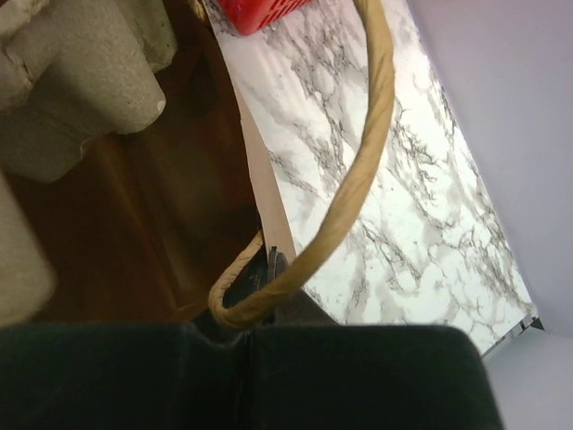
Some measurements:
the point at (399, 125) observed depth - 0.553 m
measured depth of the point at (553, 411) - 0.502 m
the point at (558, 145) depth (from camera) - 0.481 m
